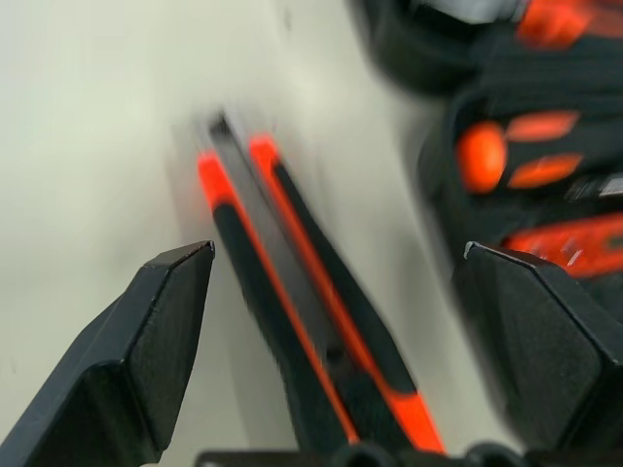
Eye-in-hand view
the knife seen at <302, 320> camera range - 11.1 centimetres
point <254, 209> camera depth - 12.5 centimetres
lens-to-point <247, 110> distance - 14.3 centimetres
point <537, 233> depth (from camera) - 12.6 centimetres
